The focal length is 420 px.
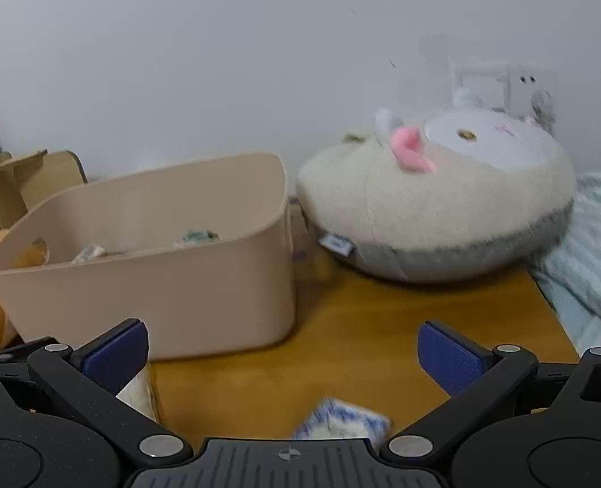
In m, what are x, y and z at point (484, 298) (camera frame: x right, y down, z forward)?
(0.171, 0.052, 0.367)

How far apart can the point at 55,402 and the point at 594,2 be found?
75.2cm

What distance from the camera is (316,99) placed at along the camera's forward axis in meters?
0.571

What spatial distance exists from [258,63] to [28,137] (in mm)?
428

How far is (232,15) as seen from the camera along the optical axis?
0.517 metres

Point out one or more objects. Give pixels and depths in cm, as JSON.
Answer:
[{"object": "small blue-and-white packet", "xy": [342, 423], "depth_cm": 25.6}]

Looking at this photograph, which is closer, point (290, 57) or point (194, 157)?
point (290, 57)

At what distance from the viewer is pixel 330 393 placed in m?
0.302

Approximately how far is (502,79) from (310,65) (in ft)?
0.920

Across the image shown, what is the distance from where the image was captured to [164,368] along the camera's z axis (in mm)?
347

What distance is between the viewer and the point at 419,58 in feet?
1.749

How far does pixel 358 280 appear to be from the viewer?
42.5 centimetres

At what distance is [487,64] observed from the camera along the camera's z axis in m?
0.527

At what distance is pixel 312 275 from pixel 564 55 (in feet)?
1.663

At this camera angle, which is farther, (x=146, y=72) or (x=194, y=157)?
(x=194, y=157)

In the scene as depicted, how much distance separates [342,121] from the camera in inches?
23.00

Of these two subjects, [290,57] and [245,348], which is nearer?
[245,348]

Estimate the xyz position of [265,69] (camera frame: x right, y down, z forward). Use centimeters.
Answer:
(-4.8, -24.3, 55.4)
